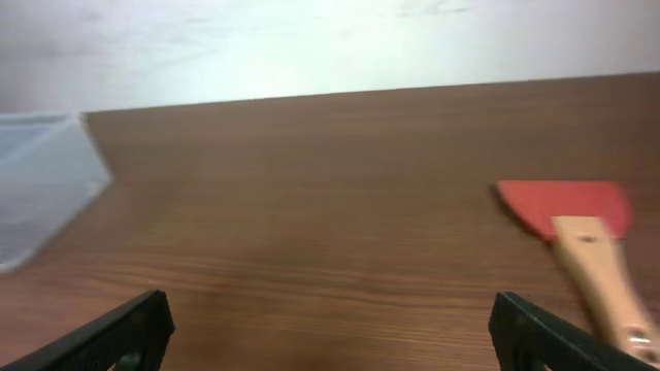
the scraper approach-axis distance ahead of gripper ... 18 cm.
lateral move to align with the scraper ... 20 cm right.
